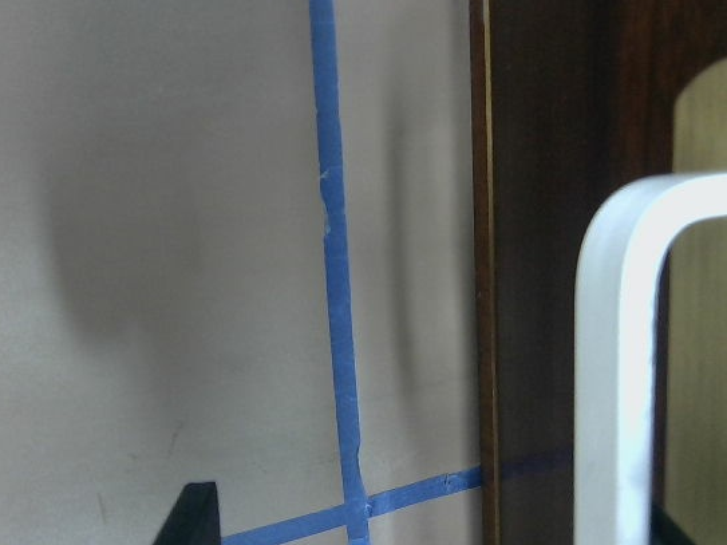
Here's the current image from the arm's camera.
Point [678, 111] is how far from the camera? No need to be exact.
roughly 16 centimeters
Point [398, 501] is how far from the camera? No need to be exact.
roughly 28 centimeters
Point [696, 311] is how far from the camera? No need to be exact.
roughly 14 centimeters
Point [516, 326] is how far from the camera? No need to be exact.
roughly 25 centimeters
